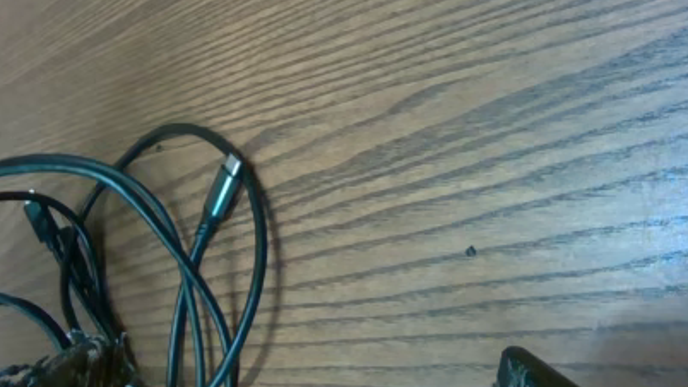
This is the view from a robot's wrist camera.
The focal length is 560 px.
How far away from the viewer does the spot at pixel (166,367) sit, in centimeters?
26.2cm
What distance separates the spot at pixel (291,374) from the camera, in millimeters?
218mm
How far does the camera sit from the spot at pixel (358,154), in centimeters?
20.9cm
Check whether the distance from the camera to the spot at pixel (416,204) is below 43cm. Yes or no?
Yes
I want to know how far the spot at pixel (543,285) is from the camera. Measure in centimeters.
16.6cm
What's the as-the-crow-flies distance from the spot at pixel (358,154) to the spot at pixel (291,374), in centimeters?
8.9cm
